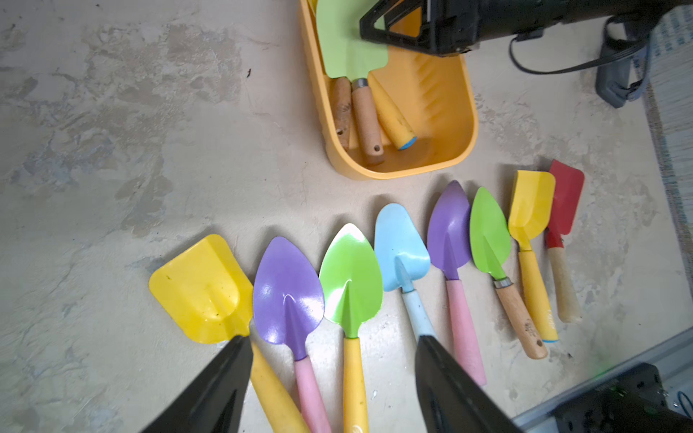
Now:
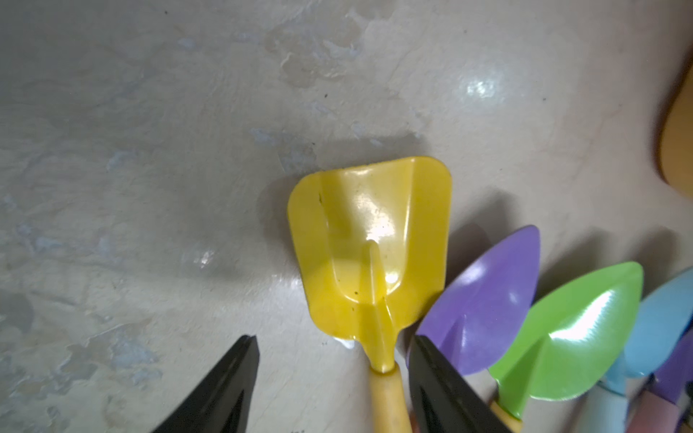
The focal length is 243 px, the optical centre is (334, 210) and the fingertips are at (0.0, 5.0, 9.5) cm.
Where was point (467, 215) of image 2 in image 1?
[258, 245]
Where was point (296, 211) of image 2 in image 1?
[156, 290]
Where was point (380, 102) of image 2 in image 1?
[185, 222]
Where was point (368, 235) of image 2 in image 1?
[205, 281]
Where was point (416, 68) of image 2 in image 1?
[195, 201]
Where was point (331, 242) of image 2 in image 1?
[187, 295]
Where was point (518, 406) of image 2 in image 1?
[351, 332]
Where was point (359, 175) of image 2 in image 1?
[181, 258]
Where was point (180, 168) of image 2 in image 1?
[98, 299]
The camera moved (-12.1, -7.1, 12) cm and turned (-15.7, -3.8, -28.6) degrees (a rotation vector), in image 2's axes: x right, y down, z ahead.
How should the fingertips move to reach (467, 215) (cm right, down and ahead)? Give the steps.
Same point in image 1: (258, 245)
Lens distortion: small
Without the rotation = (258, 245) rotated by (15.7, 3.8, 28.6) degrees = (283, 144)
Parallax in x = 283 - 467 = -184 px
Pixels from centre = 283 - 334 = -51 px
Depth = (focal length × move right - pixels from centre × move ahead) / parallax = (243 × (-12.1) - (-51) × 12) / (-184) = (-2940.3 - (-612)) / (-184) = -2328.3 / (-184) = 12.7 cm
Right of the camera = (x - centre x) × depth / focal length = (467 - 334) × 12.7 / 243 = 7.0 cm
Down from the camera = (y - centre y) × depth / focal length = (215 - 210) × 12.7 / 243 = 0.3 cm
From the fingertips = (right, down, depth) - fingertips = (7.0, 0.3, 12.7) - (0.0, 5.0, 9.5) = (7.0, -4.7, 3.2) cm
Is that point where the fingertips would close? no
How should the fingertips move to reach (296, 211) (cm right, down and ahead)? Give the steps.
Same point in image 1: (156, 290)
Lens distortion: small
Without the rotation = (156, 290) rotated by (15.7, 3.8, 28.6) degrees = (180, 136)
Parallax in x = 180 - 296 = -116 px
Pixels from centre = 180 - 334 = -154 px
Depth = (focal length × move right - pixels from centre × move ahead) / parallax = (243 × (-12.1) - (-154) × 12) / (-116) = (-2940.3 - (-1848)) / (-116) = -1092.3 / (-116) = 9.4 cm
Right of the camera = (x - centre x) × depth / focal length = (296 - 334) × 9.4 / 243 = -1.5 cm
Down from the camera = (y - centre y) × depth / focal length = (211 - 210) × 9.4 / 243 = 0.0 cm
From the fingertips = (right, down, depth) - fingertips = (-1.5, 0.0, 9.4) - (0.0, 5.0, 9.5) = (-1.5, -5.0, -0.1) cm
Is that point where the fingertips would close? no
